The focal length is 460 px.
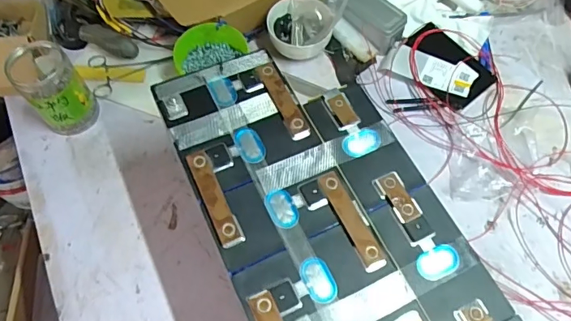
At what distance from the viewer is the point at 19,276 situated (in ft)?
3.189

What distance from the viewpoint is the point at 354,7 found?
792 mm

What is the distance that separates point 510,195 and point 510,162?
6.4 centimetres

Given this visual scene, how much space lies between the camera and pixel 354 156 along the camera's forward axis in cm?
50.1

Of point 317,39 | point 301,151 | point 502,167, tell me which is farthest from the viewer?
point 317,39

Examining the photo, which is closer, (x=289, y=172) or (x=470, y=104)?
(x=289, y=172)

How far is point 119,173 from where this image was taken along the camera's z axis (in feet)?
2.336

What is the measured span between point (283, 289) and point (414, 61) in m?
0.518

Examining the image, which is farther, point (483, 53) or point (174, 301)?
point (483, 53)

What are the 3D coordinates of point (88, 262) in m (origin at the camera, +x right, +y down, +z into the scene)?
(-0.269, 0.139, 0.643)

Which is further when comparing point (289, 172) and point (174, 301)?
point (174, 301)

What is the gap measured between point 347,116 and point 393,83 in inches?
11.83

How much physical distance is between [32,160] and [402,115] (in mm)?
587

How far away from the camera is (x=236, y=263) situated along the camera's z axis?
44.4 cm

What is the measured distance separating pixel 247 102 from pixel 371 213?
0.608 ft

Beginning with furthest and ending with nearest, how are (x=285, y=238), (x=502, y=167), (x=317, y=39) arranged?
(x=317, y=39)
(x=502, y=167)
(x=285, y=238)

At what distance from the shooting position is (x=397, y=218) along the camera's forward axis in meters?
0.468

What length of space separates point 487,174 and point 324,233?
0.379 metres

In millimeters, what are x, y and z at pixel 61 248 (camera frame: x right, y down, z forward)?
(-310, 122, 651)

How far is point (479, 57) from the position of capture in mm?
817

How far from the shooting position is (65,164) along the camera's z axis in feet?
2.341

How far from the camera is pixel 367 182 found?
0.486 m

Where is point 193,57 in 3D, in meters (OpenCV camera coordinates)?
(-0.149, -0.168, 0.755)
